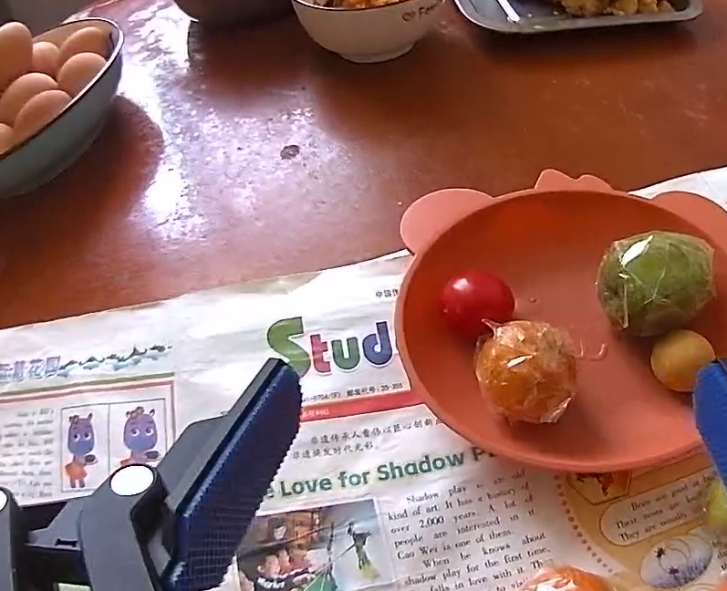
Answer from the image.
Camera-to-orange plate near 496,417 range?
A: 598 mm
B: 1014 mm
C: 208 mm
D: 353 mm
C
How long would a straight line from the round wooden counter near 277,152 to the small yellow-brown fruit near 680,359 be?
A: 253 mm
B: 166 mm
C: 109 mm
A
Which is the more faraway one, the round wooden counter near 277,152 or the cherry tomato near 475,303?
A: the cherry tomato
B: the round wooden counter
B
Could you check which is nearer to the camera, the wrapped green fruit near 656,282 or point 280,36?
A: point 280,36
B: the wrapped green fruit near 656,282
B
